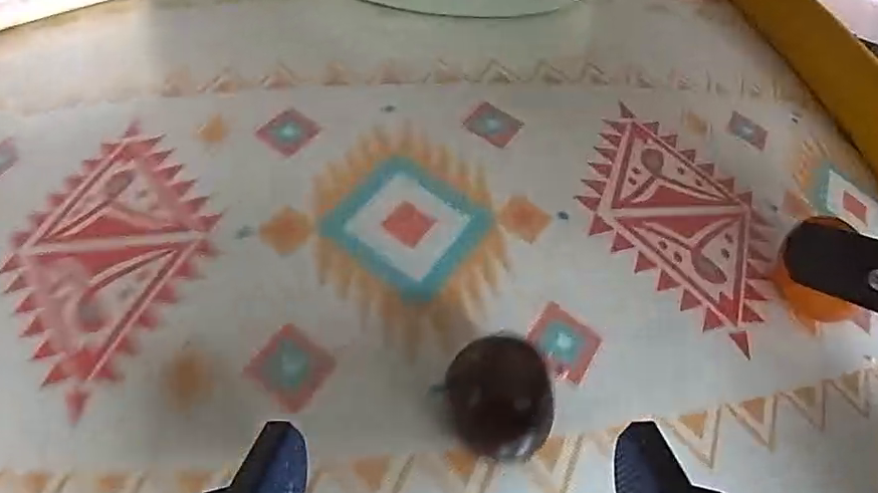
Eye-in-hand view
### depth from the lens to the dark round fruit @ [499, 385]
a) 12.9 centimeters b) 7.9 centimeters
a

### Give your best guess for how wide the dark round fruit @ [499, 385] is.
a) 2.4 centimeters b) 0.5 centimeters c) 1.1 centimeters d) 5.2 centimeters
a

